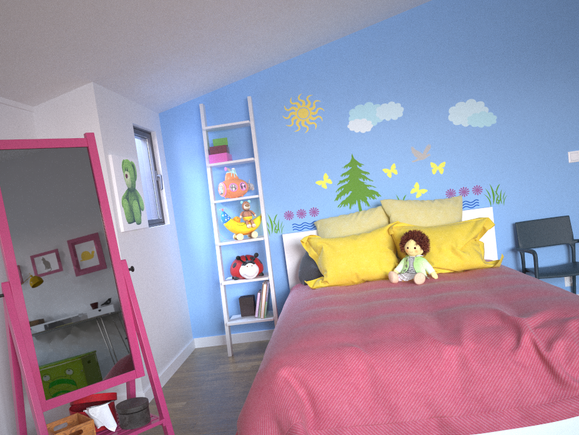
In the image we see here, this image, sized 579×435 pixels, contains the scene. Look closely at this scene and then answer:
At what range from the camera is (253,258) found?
3.96 metres

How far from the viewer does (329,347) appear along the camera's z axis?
2247 millimetres

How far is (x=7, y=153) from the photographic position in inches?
89.4

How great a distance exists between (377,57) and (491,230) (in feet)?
4.98

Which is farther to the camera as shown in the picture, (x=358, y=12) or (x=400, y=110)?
(x=400, y=110)

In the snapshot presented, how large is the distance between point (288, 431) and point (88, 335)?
990 millimetres

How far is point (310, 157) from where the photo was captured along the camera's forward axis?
420 cm

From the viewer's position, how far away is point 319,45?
4.14 meters

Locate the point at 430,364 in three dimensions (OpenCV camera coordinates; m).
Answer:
(0.54, 0.56, 2.09)

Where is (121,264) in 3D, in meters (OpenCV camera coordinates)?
(-0.77, 0.22, 2.52)

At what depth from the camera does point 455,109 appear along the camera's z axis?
4.12 m

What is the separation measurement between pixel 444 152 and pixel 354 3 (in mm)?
1292

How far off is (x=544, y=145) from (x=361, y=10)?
1.66 m

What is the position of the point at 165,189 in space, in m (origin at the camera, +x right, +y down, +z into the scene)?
(-0.93, -0.21, 4.17)

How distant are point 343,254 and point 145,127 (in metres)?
1.64

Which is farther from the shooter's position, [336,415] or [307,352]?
[307,352]

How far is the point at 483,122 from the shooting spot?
411 cm

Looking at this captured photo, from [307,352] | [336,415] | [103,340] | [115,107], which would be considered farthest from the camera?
[115,107]

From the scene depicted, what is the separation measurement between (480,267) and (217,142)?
6.56 ft

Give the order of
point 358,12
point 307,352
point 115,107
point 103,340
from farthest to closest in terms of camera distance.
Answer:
1. point 358,12
2. point 115,107
3. point 103,340
4. point 307,352

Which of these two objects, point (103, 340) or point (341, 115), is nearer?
point (103, 340)

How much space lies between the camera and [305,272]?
3860 mm

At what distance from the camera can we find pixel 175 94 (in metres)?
3.94
